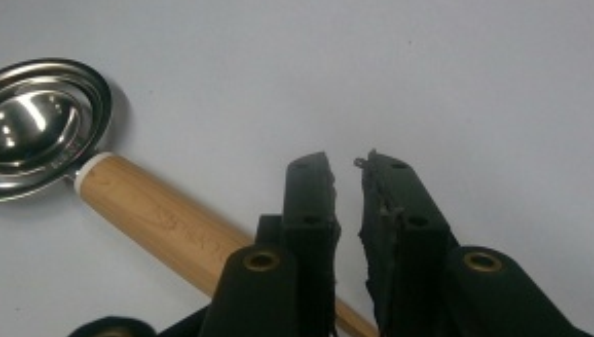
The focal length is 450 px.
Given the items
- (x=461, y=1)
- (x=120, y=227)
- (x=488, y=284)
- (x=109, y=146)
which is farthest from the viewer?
(x=461, y=1)

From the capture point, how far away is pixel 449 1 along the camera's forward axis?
0.717 feet

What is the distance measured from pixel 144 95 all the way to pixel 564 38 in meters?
0.192

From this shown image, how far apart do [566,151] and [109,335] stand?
171 mm

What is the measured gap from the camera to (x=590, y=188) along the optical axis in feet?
0.527

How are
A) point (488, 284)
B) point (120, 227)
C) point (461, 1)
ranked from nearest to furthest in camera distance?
1. point (488, 284)
2. point (120, 227)
3. point (461, 1)

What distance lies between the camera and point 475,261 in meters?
0.073

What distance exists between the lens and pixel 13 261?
0.548 feet

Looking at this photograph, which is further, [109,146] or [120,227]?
[109,146]

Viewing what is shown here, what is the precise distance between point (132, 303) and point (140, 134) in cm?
7.3

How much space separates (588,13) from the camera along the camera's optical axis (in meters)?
0.206

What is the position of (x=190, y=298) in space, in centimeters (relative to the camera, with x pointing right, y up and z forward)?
(-3.7, -4.5, 15.4)

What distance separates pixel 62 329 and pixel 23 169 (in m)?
0.066

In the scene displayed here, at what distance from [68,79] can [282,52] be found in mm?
96

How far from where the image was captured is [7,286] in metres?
0.163

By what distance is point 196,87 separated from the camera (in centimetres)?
20.5

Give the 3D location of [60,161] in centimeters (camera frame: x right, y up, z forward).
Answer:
(-9.3, 0.3, 17.7)

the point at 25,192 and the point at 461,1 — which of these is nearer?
the point at 25,192

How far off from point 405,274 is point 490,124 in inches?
4.91

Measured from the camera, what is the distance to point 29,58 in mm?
226

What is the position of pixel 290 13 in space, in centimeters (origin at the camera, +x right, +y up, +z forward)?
(-0.3, 7.8, 22.5)

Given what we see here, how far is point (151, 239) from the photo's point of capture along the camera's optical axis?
0.149 m

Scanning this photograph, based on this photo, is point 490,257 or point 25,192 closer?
point 490,257
